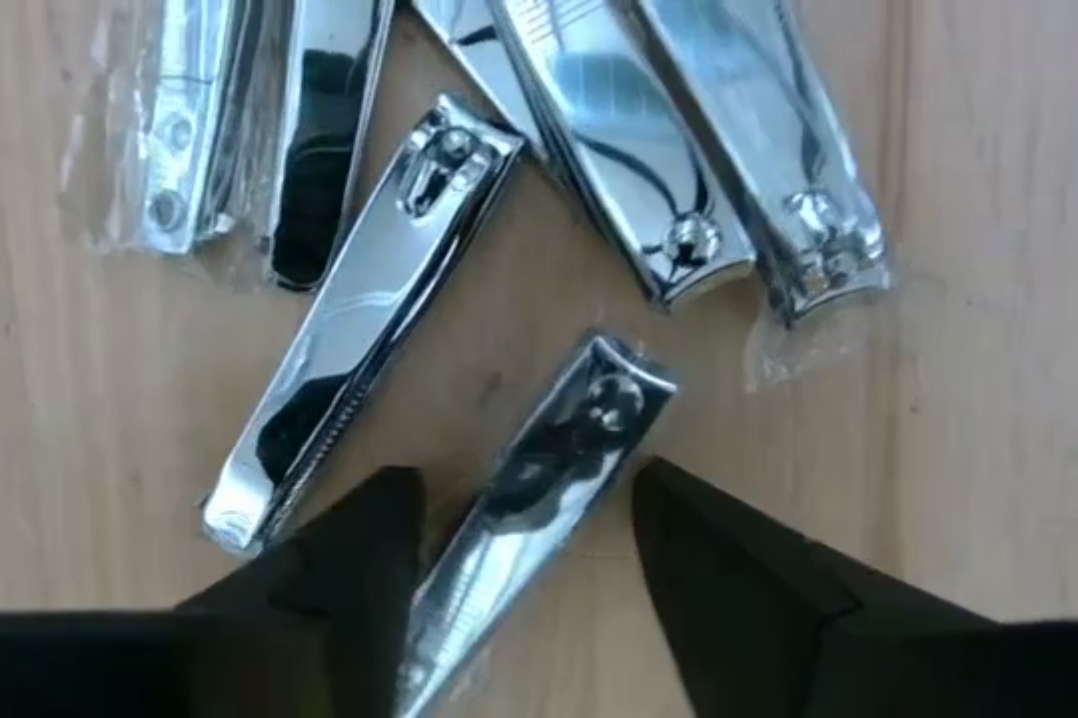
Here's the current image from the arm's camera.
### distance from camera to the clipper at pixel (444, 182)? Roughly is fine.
9 cm

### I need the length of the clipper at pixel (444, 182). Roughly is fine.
7 cm

